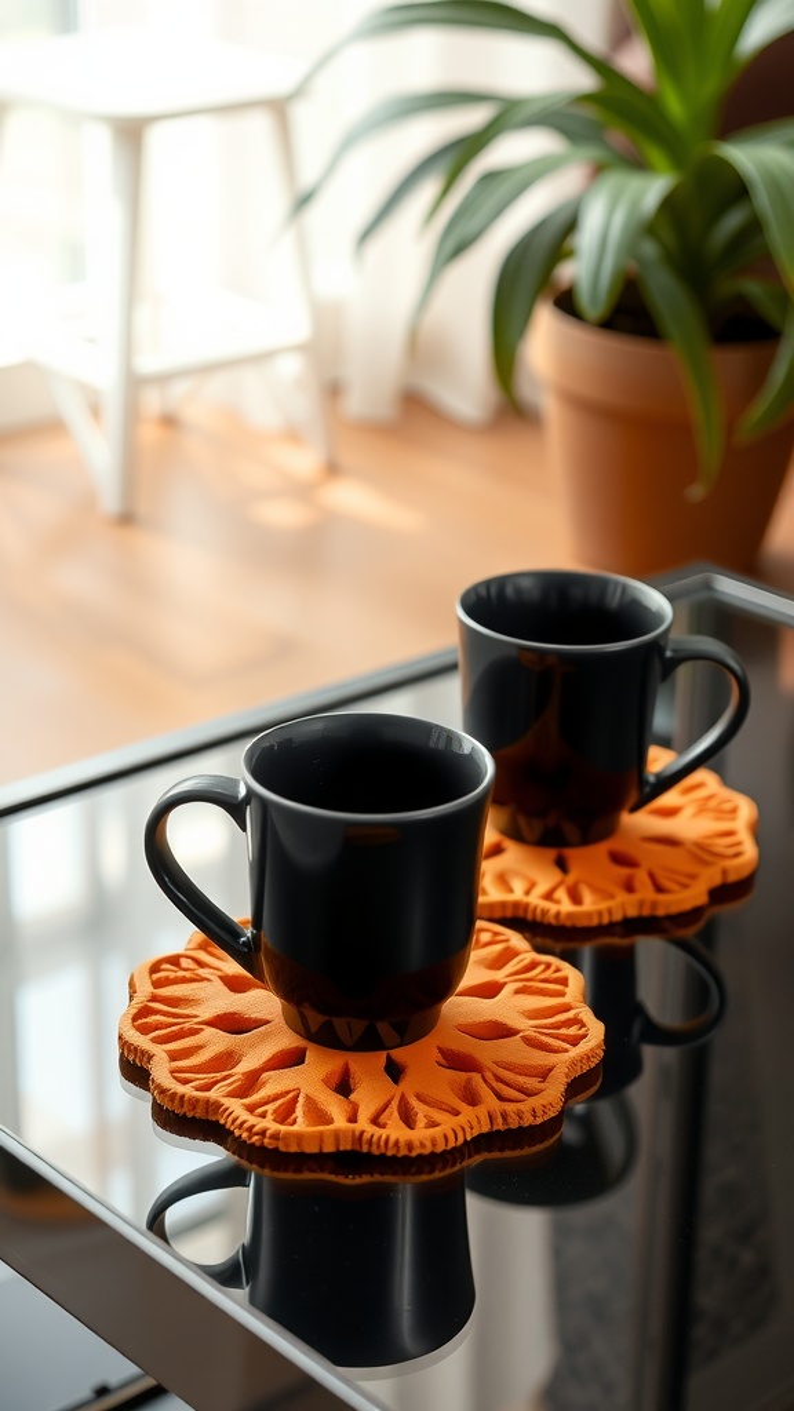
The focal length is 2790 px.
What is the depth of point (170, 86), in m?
2.900
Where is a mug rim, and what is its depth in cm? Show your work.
Position in the image: (385, 812)
Endpoints: (243, 766), (495, 775)
Apparent span = sqrt((495 - 243)^2 + (775 - 766)^2) = 252 px
Actual span ≈ 8.7 cm
Distance = focal length * actual span / apparent span = 2790 * 8.7 / 252 = 96.3 cm
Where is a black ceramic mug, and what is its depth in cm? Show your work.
Position in the image: (346, 871)
Endpoints: (341, 715), (354, 1046)
Apparent span = sqrt((354 - 341)^2 + (1046 - 715)^2) = 331 px
Actual span ≈ 11.7 cm
Distance = focal length * actual span / apparent span = 2790 * 11.7 / 331 = 98.6 cm
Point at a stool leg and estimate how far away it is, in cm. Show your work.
Position in the image: (121, 324)
Endpoints: (119, 516), (127, 126)
Apparent span = sqrt((127 - 119)^2 + (516 - 126)^2) = 390 px
Actual span ≈ 40.4 cm
Distance = focal length * actual span / apparent span = 2790 * 40.4 / 390 = 289.0 cm
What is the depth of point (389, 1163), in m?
0.961
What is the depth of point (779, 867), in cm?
119.5
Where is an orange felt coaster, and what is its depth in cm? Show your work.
Position in the image: (360, 1092)
Endpoints: (123, 1057), (603, 1053)
Apparent span = sqrt((603 - 123)^2 + (1057 - 1053)^2) = 480 px
Actual span ≈ 17.2 cm
Distance = focal length * actual span / apparent span = 2790 * 17.2 / 480 = 100.0 cm
